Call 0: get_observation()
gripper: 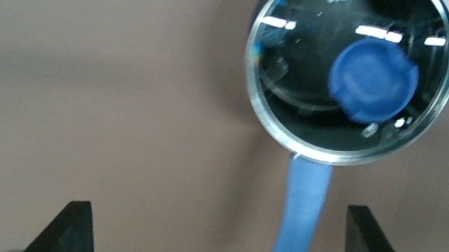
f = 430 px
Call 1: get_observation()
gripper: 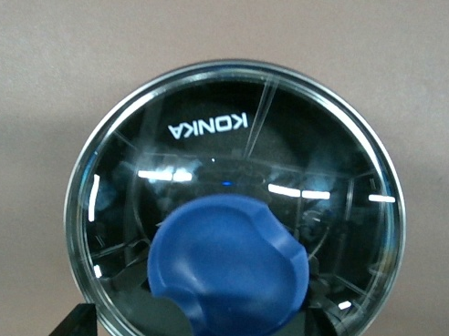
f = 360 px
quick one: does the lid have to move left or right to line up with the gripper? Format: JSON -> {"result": "left"}
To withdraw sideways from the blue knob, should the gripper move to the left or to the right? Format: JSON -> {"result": "left"}
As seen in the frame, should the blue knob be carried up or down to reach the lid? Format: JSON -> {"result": "up"}
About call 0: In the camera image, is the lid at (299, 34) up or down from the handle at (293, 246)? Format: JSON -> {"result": "up"}
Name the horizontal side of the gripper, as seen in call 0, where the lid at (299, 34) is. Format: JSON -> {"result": "right"}
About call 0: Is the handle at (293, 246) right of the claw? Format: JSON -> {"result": true}
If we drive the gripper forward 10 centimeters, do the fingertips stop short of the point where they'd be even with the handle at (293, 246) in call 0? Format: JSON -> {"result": true}
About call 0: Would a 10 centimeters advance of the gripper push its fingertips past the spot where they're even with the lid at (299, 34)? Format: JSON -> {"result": false}
